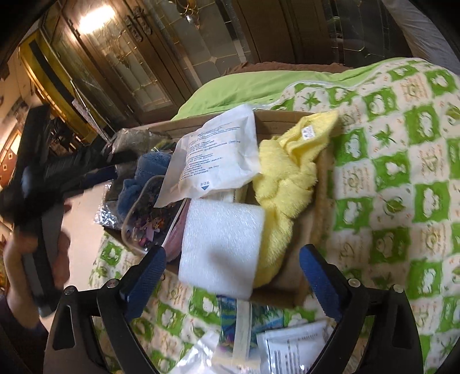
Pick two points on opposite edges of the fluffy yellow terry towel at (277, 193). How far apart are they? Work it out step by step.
Real size: about 4.5 cm
Opposite edges: (252, 185), (310, 203)
Size in pixels = sqrt((310 - 252)^2 + (203 - 185)^2) = 61 px
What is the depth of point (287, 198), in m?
0.121
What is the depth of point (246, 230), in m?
0.110
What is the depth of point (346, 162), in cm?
14.5
